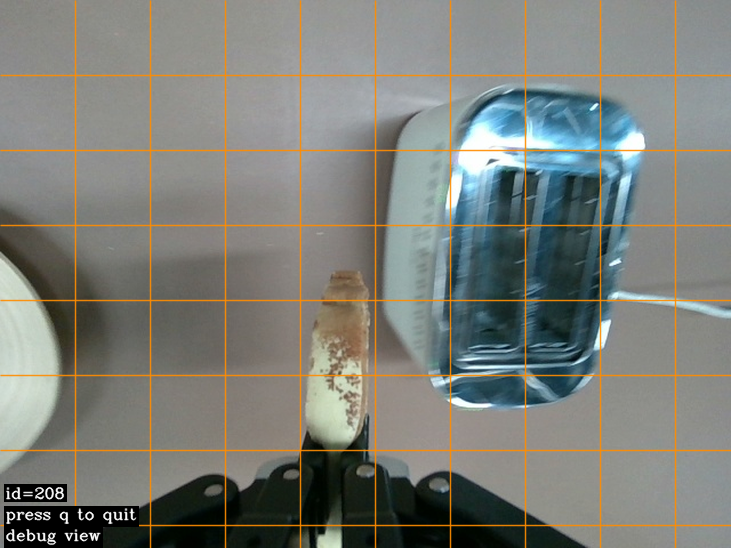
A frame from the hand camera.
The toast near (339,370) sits 0.132 meters from the camera.
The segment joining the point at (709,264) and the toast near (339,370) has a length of 0.650 meters.
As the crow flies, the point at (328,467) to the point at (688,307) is 0.642 meters.
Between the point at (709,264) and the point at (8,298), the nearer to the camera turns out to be the point at (8,298).
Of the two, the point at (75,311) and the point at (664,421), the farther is the point at (664,421).
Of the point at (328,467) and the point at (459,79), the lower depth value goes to the point at (328,467).
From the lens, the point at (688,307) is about 0.595 meters away.
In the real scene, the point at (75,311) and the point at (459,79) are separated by 0.463 meters, point to point.
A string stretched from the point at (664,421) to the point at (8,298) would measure 0.823 meters.
